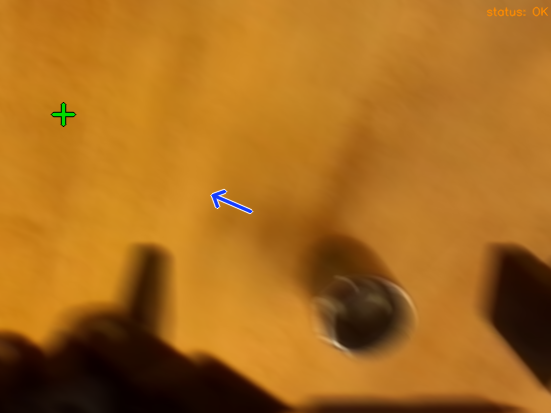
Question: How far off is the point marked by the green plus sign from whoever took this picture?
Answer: 178mm.

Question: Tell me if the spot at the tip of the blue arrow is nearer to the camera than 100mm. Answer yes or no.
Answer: No.

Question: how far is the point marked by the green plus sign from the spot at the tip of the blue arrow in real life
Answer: 53mm.

